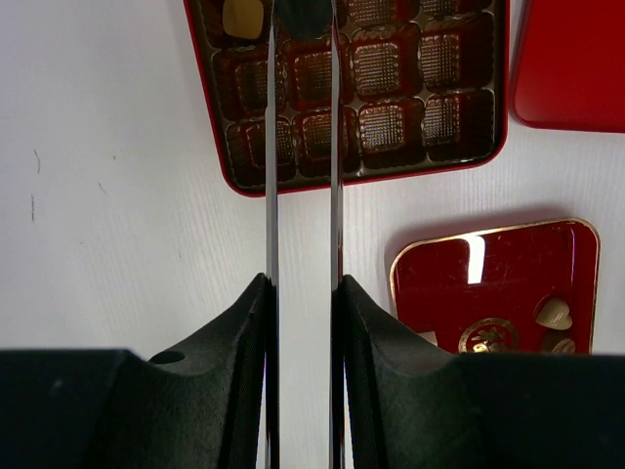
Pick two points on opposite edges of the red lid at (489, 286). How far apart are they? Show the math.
Real size ≈ 16.8 cm
Opposite edges: (392, 286), (595, 286)
Size in pixels = 595 - 392 = 203 px
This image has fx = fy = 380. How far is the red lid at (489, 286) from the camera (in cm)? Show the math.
Depth = focal length · real size / size in pixels = 380 · 16.8 / 203 = 31.4 cm
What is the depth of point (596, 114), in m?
0.281
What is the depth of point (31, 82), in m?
0.284
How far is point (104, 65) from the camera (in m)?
0.279
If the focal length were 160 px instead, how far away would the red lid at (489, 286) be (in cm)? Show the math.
Depth = focal length · real size / size in pixels = 160 · 16.8 / 203 = 13.2 cm
